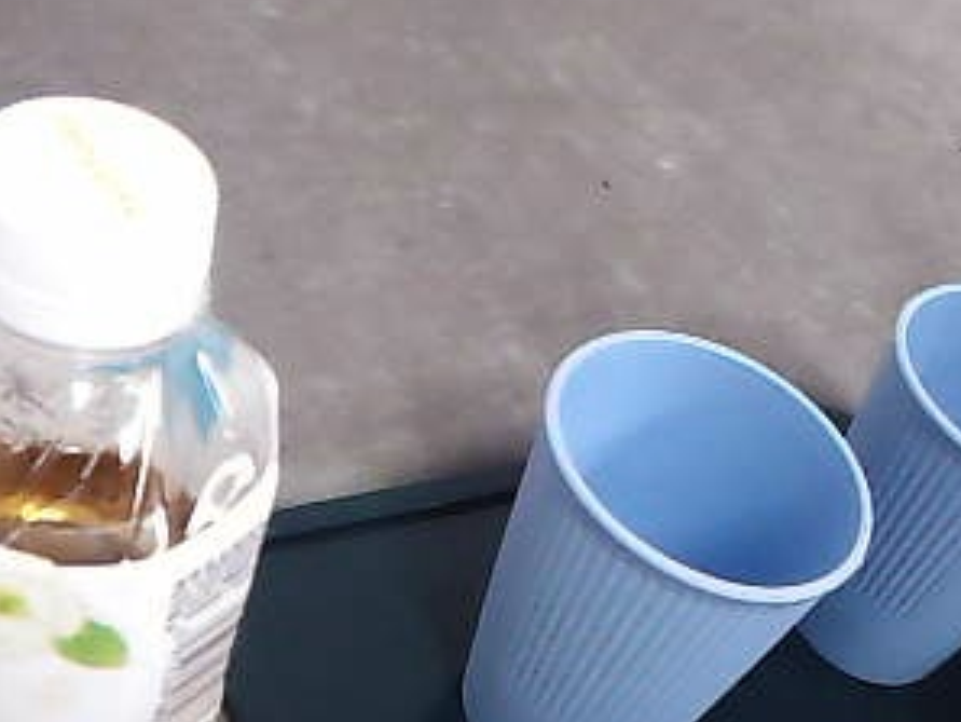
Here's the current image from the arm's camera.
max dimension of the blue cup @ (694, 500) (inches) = 4.7
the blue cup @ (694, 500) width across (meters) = 0.074
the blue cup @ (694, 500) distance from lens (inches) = 15.4
